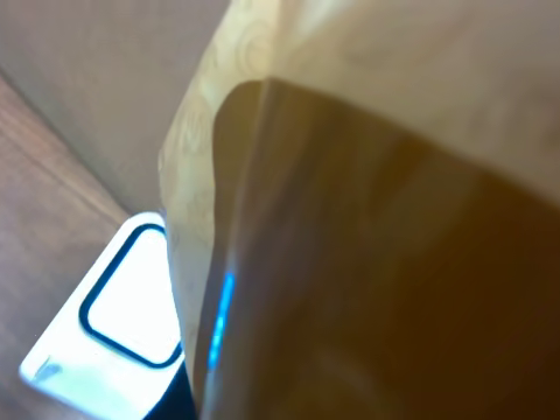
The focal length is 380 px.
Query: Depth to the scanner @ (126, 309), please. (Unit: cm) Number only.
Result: 23.8
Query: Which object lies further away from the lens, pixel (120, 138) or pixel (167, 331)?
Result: pixel (120, 138)
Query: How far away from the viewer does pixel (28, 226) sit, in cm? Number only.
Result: 29.3
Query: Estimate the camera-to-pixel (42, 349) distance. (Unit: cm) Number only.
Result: 21.3
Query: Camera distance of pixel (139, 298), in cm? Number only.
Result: 24.4
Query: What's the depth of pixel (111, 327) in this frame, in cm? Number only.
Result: 23.0
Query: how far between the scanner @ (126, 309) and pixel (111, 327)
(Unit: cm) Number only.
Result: 1.4
